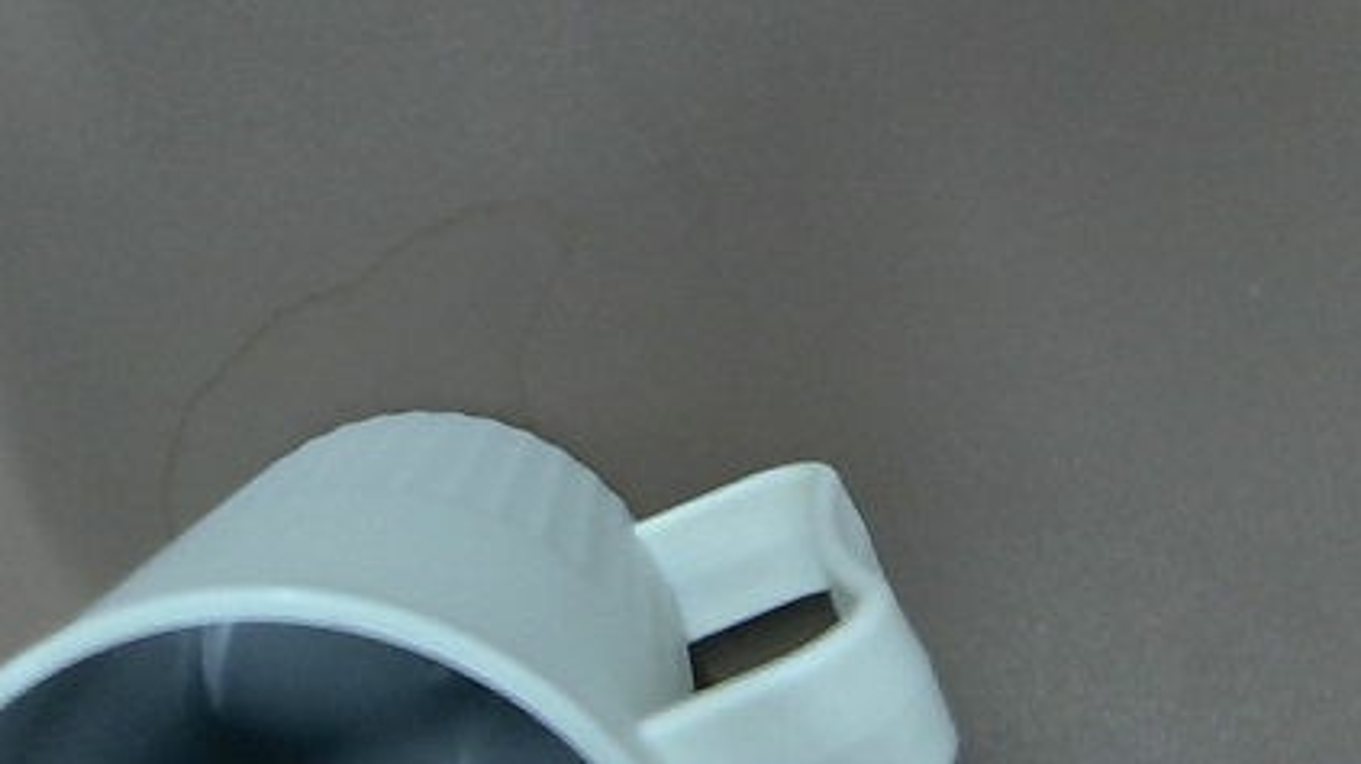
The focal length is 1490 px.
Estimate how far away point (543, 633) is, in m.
0.15
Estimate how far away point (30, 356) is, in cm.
23.7
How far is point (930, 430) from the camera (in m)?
0.22
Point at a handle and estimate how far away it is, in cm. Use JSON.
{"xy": [801, 755], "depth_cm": 14.1}
